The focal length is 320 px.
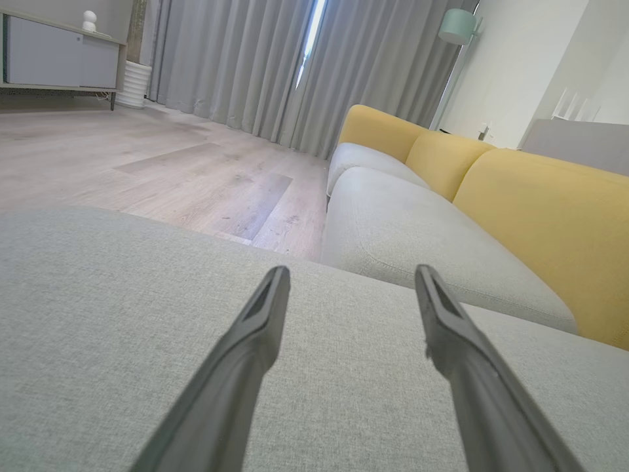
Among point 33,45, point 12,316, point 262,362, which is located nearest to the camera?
point 262,362

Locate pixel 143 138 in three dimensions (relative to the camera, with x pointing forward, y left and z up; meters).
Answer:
(2.139, 1.068, 0.612)

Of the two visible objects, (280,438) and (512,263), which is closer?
(280,438)

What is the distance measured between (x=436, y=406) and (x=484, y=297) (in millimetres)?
447

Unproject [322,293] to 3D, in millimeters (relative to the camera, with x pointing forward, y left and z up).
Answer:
(356, -8, -64)

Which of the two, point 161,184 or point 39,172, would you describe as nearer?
point 39,172

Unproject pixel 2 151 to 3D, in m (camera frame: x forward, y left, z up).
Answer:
(1.341, 1.227, 0.331)

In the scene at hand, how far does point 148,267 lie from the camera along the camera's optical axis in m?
0.318

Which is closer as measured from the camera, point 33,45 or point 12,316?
point 12,316

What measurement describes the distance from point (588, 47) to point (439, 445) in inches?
85.28

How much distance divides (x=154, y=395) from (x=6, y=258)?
0.655ft

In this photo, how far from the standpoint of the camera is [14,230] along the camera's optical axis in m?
0.328

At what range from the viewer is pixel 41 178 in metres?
1.240

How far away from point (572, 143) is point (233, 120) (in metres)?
3.134

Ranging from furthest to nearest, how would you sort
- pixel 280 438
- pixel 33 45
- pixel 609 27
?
pixel 33 45, pixel 609 27, pixel 280 438

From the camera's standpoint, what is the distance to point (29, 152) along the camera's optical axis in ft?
4.627

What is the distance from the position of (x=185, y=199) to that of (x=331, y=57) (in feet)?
8.470

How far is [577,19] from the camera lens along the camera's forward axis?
1483 mm

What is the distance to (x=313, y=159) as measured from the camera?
337.3cm

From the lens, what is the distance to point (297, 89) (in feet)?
11.250

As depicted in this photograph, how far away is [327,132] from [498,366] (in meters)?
3.681

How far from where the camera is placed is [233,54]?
335.5cm

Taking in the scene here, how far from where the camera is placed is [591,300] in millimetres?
670
